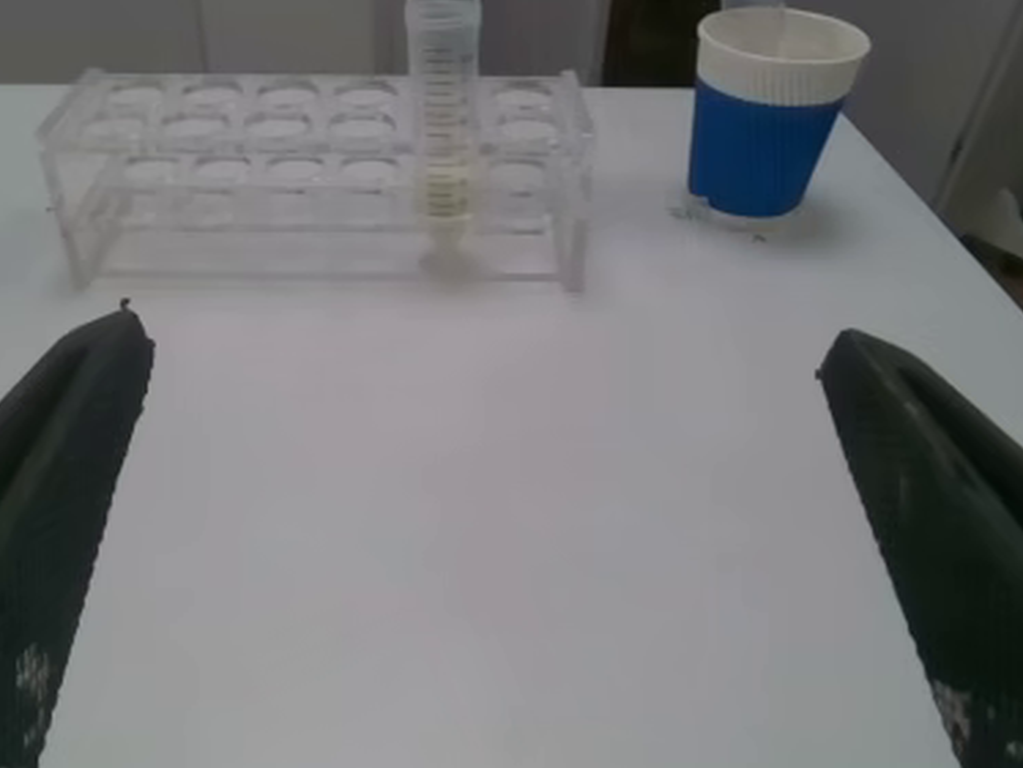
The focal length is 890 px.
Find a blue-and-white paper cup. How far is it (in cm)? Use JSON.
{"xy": [750, 192], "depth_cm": 44.2}
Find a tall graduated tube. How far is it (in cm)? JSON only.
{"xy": [439, 9], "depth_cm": 36.0}
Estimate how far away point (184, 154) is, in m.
0.393
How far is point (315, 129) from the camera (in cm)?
40.3
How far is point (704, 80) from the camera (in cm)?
42.4
